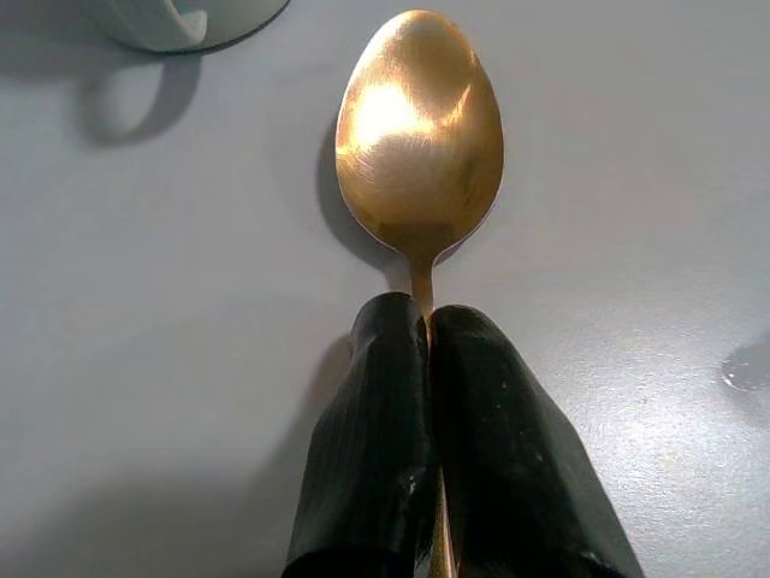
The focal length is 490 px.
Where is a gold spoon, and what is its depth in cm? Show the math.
Position in the image: (420, 134)
Edges: (338, 116), (492, 201)
Span in pixels = sqrt((492 - 338)^2 + (201 - 116)^2) = 176 px
Actual span ≈ 4.3 cm
Depth = focal length * actual span / span in pixels = 490 * 4.3 / 176 = 12.0 cm
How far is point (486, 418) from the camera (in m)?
0.06
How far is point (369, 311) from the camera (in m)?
0.09
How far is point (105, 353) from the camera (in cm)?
12.0
